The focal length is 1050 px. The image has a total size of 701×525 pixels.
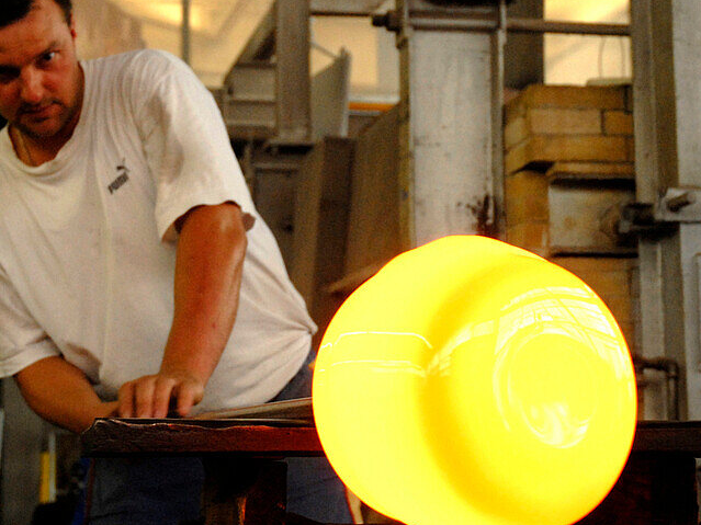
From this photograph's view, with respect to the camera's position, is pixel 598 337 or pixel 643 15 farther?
pixel 643 15

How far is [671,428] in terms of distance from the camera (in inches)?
47.2

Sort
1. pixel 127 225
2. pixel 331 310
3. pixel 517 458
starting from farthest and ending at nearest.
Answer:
pixel 331 310 → pixel 127 225 → pixel 517 458

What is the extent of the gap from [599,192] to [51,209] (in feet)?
8.76

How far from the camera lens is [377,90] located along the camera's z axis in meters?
9.29

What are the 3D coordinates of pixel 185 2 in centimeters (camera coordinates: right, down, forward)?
(-143, -225, 903)

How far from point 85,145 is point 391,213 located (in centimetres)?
293

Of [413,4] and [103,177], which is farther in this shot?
[413,4]

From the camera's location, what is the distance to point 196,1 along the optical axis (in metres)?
9.12

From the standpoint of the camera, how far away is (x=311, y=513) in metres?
1.95

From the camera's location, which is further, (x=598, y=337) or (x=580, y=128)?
(x=580, y=128)

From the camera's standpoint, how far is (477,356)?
91cm

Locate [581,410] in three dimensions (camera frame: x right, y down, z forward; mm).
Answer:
(198, 128, 923)

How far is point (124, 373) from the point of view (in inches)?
77.7

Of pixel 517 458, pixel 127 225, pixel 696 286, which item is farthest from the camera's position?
pixel 696 286

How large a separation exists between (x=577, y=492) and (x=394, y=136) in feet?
13.4

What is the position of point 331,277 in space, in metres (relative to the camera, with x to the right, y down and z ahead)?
(-0.11, 0.09, 5.97)

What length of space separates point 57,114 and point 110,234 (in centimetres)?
24

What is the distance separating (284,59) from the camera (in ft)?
22.0

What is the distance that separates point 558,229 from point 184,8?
5760mm

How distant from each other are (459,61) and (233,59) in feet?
18.6

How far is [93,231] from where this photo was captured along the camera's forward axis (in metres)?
2.00

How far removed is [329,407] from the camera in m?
1.02
